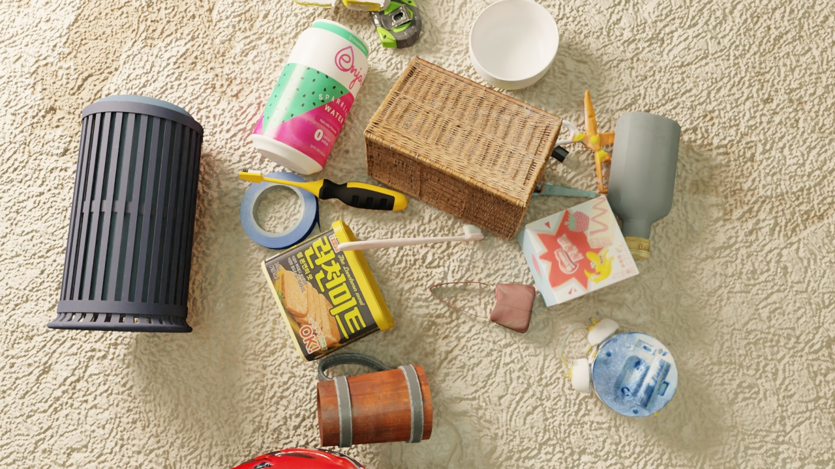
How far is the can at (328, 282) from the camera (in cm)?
67.4
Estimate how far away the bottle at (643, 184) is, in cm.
68.3
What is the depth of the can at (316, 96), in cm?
70.1
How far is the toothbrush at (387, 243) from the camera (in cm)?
66.7
